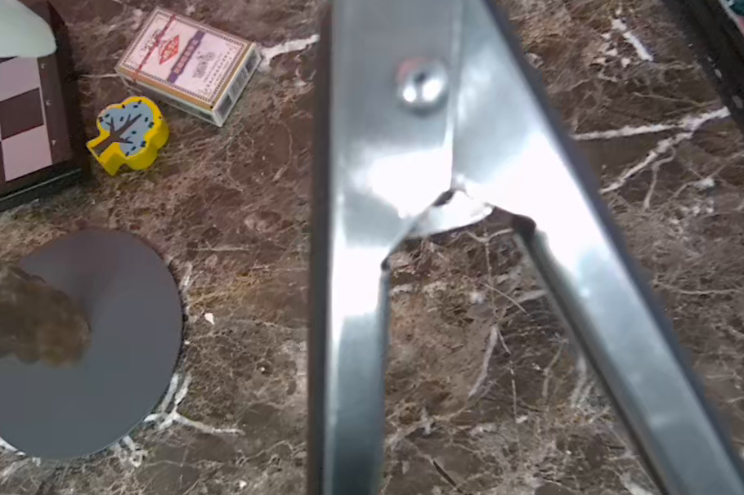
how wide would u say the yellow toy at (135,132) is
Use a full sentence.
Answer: The real width of the yellow toy at (135,132) is roughly 2.2 in.
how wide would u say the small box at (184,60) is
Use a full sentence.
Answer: The real width of the small box at (184,60) is roughly 2.4 in.
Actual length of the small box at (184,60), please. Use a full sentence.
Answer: The longest visible dimension of the small box at (184,60) is 3.6 in.
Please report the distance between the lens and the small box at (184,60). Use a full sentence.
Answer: The picture puts the small box at (184,60) at a depth of 15.8 in.
